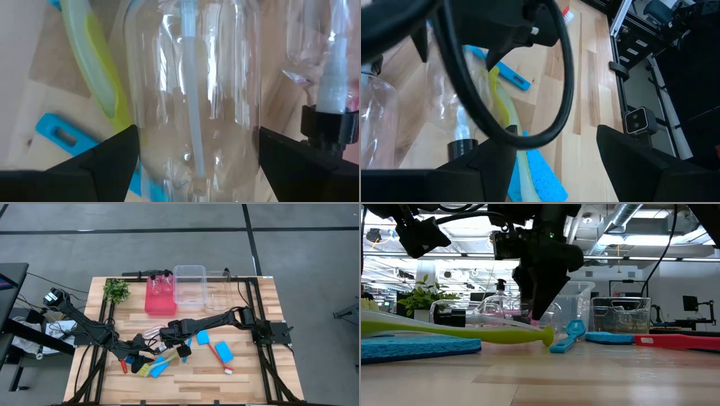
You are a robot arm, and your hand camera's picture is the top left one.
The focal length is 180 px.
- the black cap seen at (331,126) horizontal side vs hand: Right
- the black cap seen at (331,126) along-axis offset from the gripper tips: 0.6 centimeters
